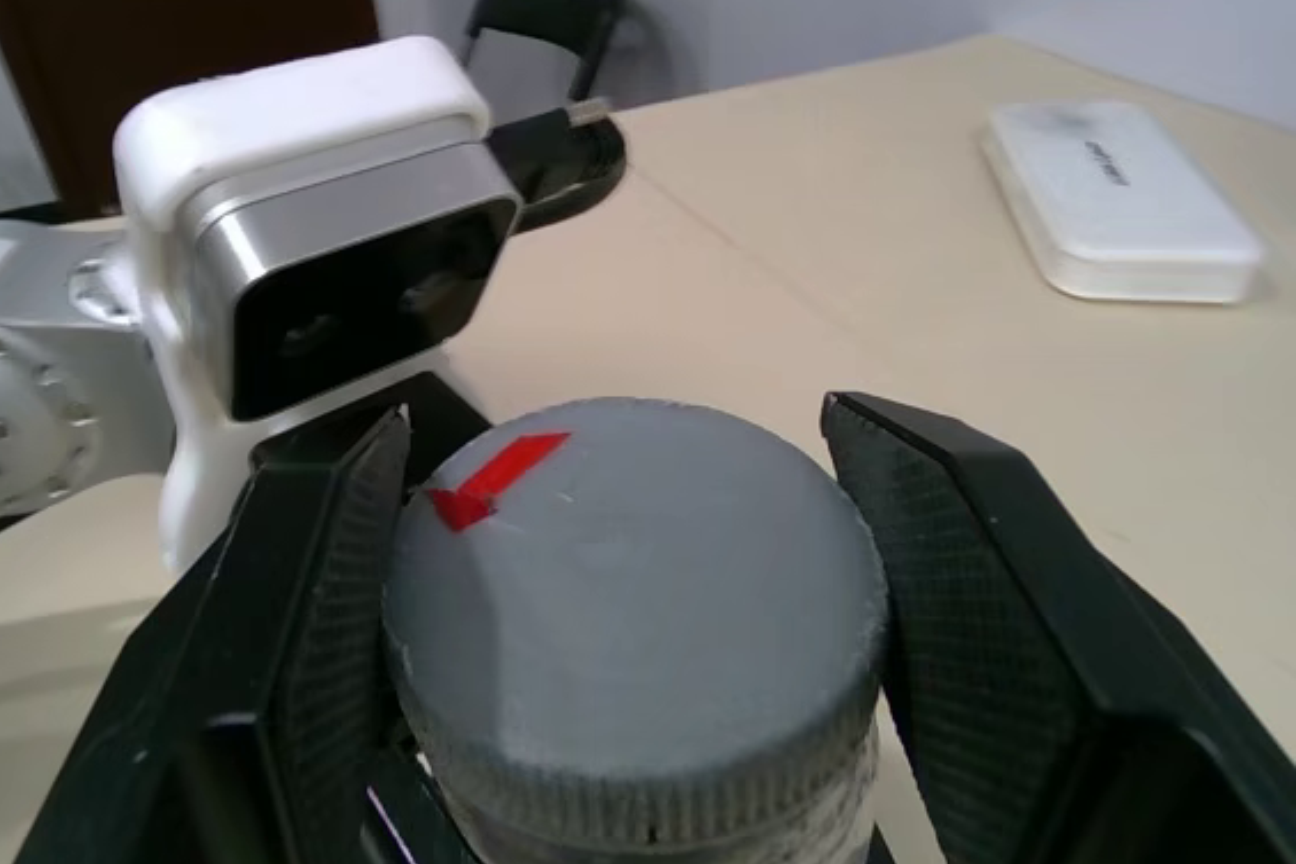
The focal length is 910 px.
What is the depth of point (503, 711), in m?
0.072
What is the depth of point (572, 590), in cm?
7.9
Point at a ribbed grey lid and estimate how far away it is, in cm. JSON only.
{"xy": [636, 656], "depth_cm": 7.4}
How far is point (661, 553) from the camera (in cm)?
8.1
